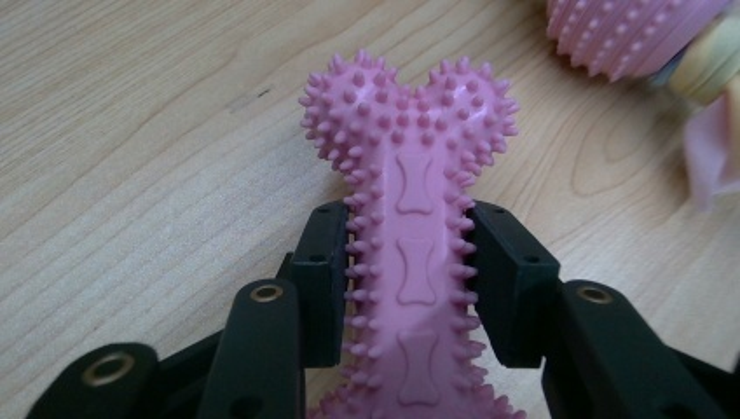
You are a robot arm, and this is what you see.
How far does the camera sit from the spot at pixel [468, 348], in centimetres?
About 7.9 cm.
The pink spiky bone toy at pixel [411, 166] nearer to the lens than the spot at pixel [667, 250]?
Yes
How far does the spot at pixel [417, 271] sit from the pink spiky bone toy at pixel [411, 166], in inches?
I get 1.0 in.
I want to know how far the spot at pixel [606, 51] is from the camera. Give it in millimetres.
130 mm, roughly.
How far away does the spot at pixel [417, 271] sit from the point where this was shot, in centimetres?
It's 8.3 cm away.
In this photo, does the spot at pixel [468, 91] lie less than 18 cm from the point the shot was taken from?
Yes
